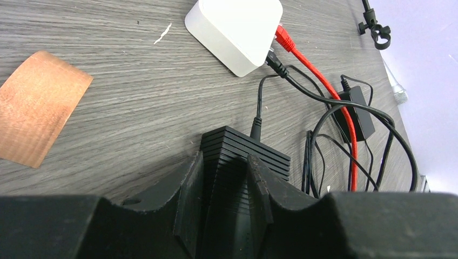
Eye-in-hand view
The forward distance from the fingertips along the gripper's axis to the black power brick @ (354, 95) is 15.9 centimetres.
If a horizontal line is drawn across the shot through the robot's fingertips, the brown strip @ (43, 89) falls above it.
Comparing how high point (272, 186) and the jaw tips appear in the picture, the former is lower.
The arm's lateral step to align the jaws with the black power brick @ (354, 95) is 17.4 centimetres to the right.
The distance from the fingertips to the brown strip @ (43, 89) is 9.9 centimetres.
